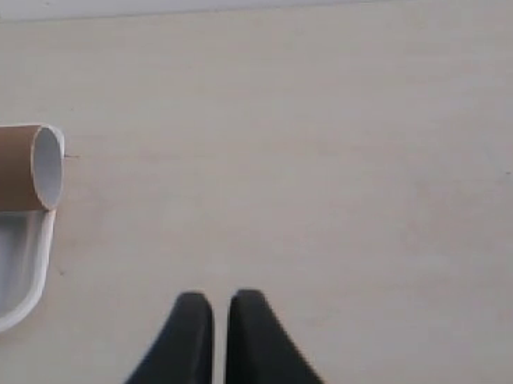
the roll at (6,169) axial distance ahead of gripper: 9 inches
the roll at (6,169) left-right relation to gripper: left
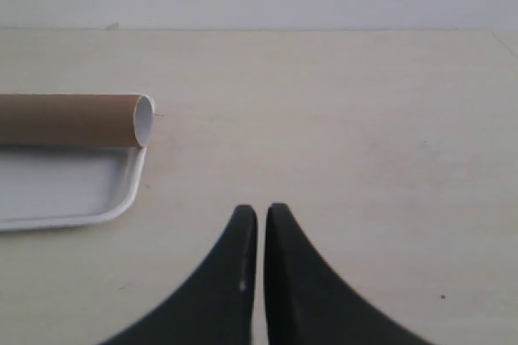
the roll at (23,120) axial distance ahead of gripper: 10 inches
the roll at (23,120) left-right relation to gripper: left
